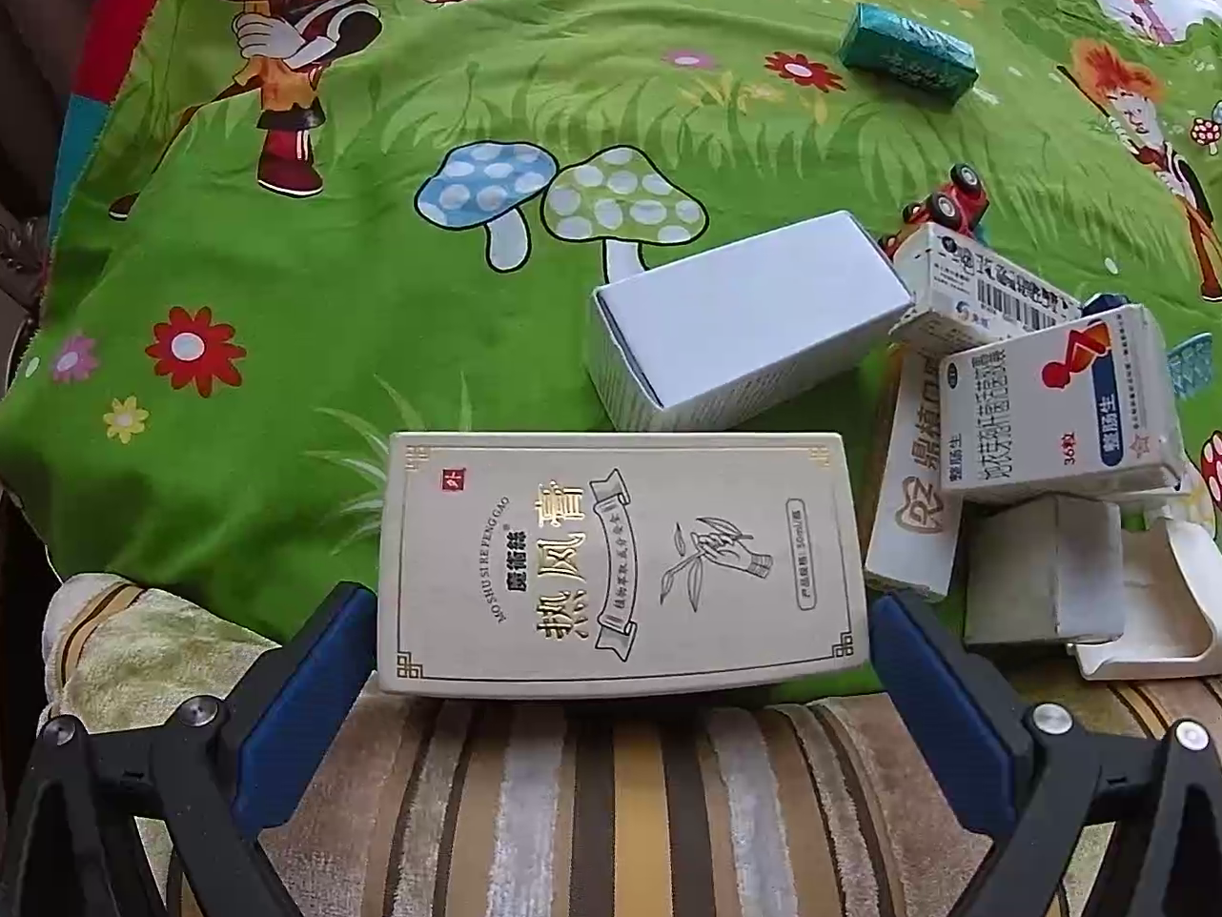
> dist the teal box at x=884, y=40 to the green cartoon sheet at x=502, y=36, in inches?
around 7.5 inches
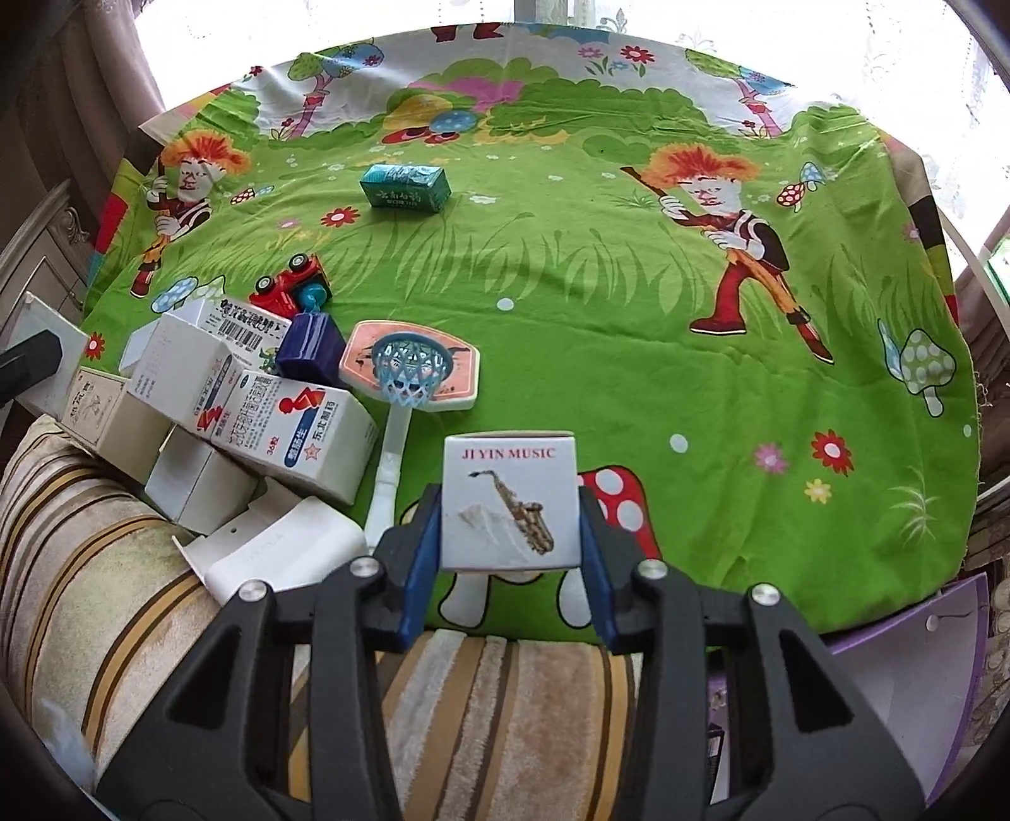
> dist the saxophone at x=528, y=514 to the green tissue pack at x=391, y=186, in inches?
around 10.7 inches
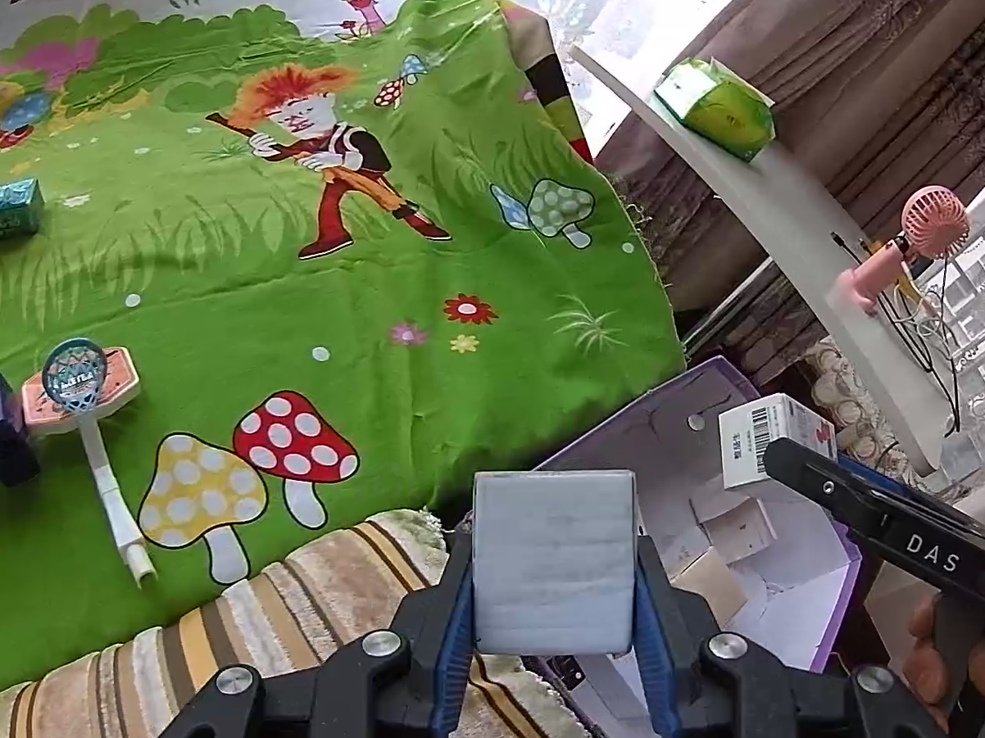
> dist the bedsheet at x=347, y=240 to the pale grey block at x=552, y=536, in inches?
around 11.1 inches
